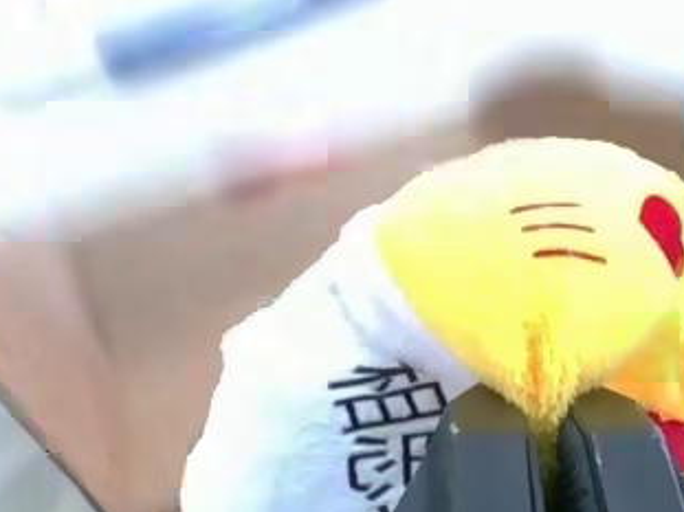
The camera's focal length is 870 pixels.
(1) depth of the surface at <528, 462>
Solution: around 7.2cm
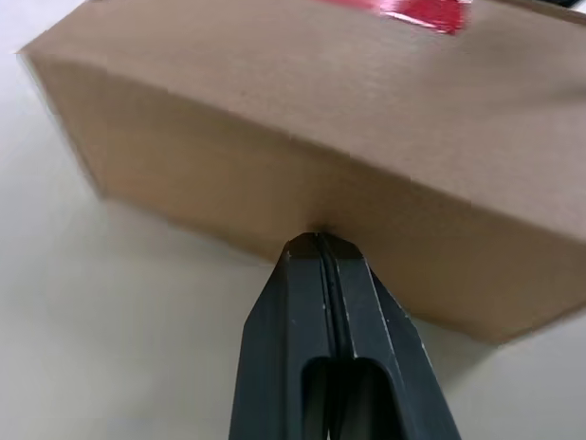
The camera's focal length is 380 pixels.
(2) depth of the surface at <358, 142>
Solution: around 7.4cm
